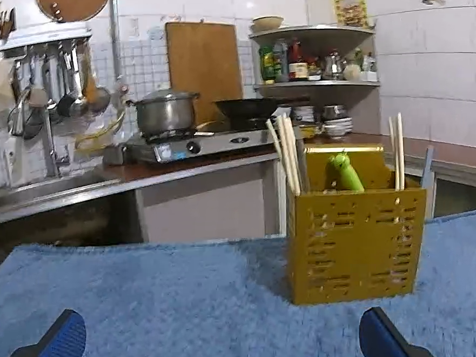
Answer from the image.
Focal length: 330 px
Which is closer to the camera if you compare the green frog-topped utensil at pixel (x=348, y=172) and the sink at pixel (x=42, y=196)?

green frog-topped utensil

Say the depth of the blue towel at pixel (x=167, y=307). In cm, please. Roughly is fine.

38

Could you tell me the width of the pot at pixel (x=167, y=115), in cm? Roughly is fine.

23

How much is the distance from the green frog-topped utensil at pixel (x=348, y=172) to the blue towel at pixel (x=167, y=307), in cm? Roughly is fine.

26

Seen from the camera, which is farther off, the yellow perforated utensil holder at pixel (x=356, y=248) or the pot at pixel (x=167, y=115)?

pot

